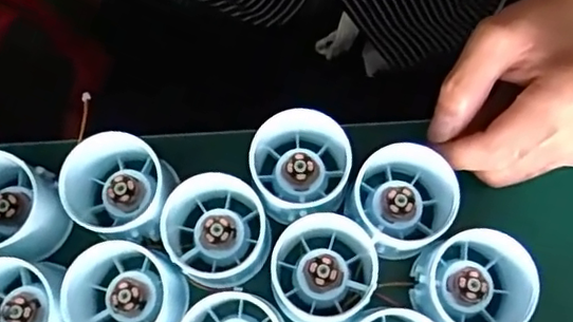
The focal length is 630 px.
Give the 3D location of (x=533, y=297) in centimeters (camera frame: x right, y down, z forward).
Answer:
(11.7, 6.5, 29.8)

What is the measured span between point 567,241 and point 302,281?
6.51 inches

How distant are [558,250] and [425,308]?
102 mm

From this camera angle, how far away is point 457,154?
1.051 feet

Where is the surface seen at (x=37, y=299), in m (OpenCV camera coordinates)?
(-0.130, 0.072, 0.329)

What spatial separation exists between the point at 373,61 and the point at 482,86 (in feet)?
0.867

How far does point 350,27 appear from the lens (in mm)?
550

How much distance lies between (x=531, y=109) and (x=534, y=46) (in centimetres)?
3.7

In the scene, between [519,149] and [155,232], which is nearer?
[519,149]

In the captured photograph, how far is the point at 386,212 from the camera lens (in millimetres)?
336

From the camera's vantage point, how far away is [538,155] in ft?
1.024

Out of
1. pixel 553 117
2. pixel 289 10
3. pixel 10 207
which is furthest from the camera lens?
pixel 289 10

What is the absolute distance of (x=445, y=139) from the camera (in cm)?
33.0

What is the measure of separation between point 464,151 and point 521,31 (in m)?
0.068

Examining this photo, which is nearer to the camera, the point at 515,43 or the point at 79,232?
the point at 515,43

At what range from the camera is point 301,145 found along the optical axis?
0.361 meters

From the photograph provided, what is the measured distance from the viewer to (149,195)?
0.349m

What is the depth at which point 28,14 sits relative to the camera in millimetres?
936

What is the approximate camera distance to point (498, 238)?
12.17 inches

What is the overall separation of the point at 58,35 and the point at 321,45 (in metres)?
0.564

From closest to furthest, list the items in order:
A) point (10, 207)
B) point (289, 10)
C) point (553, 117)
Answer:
point (553, 117) → point (10, 207) → point (289, 10)

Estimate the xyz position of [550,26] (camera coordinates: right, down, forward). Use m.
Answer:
(0.133, -0.067, 0.316)

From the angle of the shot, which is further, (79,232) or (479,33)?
(79,232)
